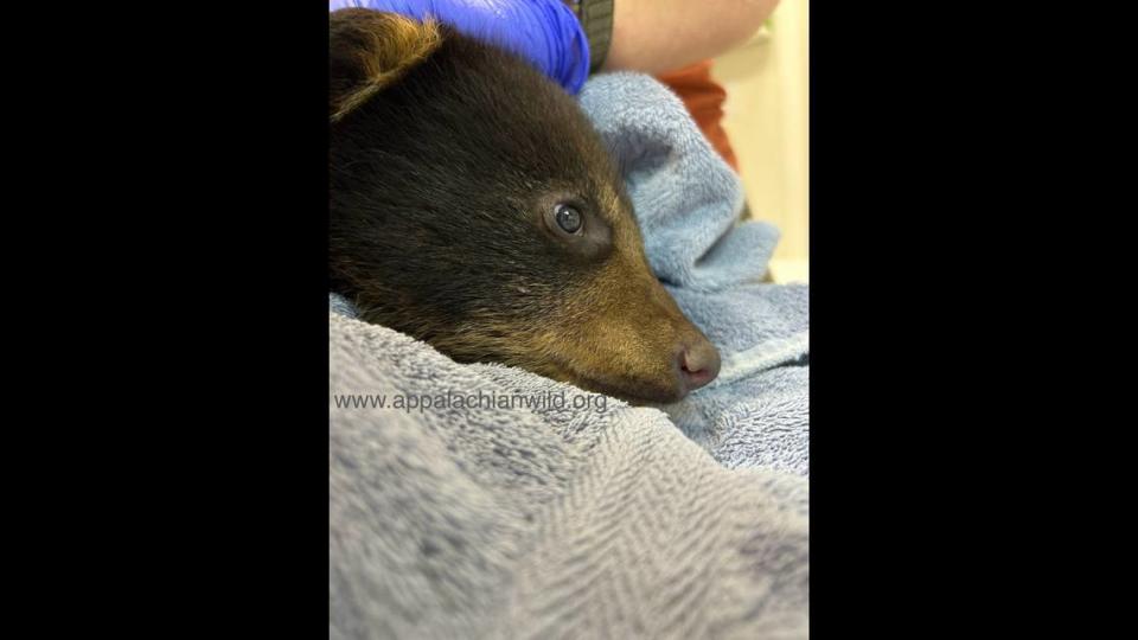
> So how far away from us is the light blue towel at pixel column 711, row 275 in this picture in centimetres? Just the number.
34.6
